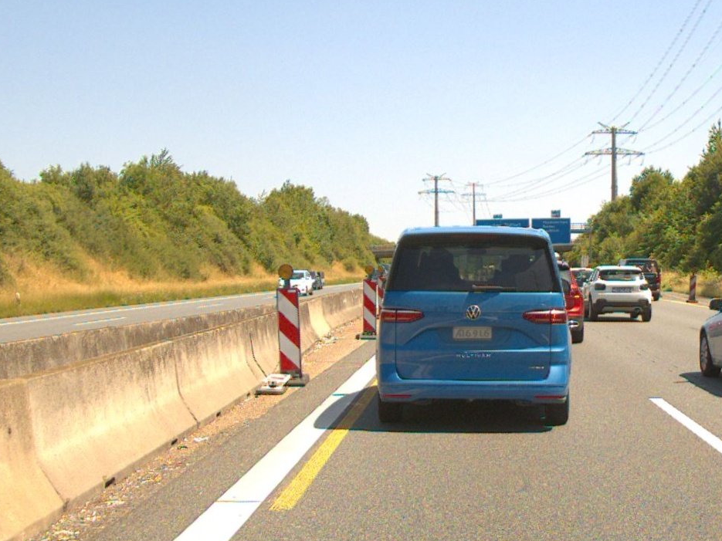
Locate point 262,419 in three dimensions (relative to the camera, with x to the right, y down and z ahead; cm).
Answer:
(-95, 140, 1244)

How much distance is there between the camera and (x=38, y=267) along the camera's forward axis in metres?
77.2

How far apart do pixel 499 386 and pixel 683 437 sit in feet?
5.64

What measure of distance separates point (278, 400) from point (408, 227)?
10.6 ft

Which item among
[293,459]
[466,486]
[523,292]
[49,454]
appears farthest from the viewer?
[523,292]

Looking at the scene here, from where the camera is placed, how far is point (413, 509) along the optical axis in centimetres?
786

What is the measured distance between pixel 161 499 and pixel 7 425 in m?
1.40

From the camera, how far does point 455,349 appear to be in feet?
37.6

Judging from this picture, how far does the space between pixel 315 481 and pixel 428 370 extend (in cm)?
274

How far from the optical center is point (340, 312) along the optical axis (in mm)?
32674

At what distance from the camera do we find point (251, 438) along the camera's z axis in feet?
37.0

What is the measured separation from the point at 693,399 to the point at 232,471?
22.3 ft

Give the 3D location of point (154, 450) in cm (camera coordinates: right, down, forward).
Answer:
(-160, 133, 996)

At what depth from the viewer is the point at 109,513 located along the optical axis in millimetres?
7893

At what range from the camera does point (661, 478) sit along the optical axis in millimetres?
8953

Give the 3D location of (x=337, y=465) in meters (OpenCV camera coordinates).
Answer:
(-0.17, 1.41, 9.56)

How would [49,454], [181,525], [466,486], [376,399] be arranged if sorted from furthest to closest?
1. [376,399]
2. [466,486]
3. [49,454]
4. [181,525]

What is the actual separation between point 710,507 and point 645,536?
0.89 meters

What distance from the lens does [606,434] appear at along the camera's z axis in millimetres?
11262

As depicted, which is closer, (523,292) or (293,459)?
(293,459)

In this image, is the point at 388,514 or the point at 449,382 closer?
the point at 388,514

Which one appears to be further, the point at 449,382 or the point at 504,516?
the point at 449,382

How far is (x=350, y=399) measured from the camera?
1441 centimetres
